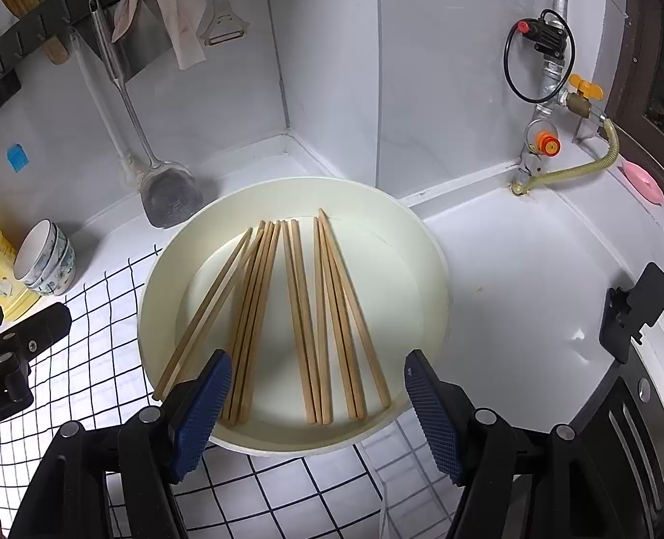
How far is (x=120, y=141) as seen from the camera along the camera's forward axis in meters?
0.345

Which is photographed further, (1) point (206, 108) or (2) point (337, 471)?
(1) point (206, 108)

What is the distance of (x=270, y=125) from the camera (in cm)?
47.6

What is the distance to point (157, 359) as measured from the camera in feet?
0.735

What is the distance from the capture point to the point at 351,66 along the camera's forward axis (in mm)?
250

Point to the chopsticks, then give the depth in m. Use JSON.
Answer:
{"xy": [303, 313], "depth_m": 0.290}

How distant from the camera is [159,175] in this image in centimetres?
36.3

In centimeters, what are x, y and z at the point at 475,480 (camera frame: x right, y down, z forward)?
(3.4, 4.7, 4.9)

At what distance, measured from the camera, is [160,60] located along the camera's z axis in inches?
11.58

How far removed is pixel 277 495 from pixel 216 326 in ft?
0.588

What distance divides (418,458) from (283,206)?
12.36 inches

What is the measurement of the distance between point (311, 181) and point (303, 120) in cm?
16.2

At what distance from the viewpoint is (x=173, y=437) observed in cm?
6.3

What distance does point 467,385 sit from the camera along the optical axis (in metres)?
0.259

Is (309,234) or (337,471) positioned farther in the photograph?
(309,234)

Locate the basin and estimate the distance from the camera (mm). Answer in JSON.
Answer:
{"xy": [428, 257], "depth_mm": 277}

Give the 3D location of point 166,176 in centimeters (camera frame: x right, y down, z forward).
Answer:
(-23.5, -13.8, 36.7)

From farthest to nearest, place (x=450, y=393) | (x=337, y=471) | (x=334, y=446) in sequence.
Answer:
(x=337, y=471), (x=334, y=446), (x=450, y=393)

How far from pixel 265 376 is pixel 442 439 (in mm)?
209
